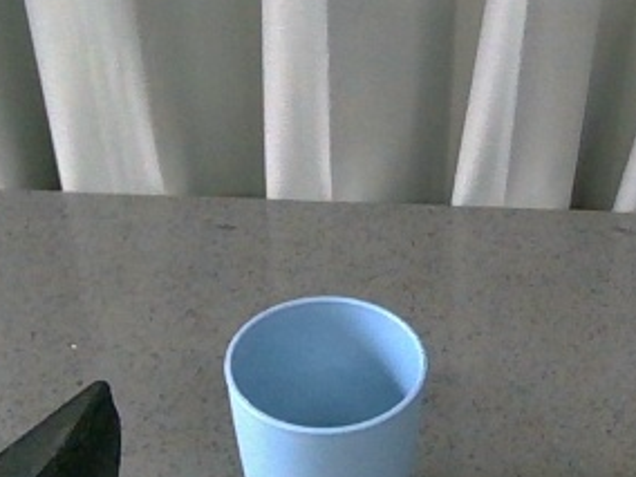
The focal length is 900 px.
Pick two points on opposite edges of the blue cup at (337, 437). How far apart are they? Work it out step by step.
True size: about 6.6 cm
Endpoints: (238, 437), (415, 437)
Size in pixels = 415 - 238 = 177 px
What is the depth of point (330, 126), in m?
0.612
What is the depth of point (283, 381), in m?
0.386
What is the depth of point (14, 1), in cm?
60.5
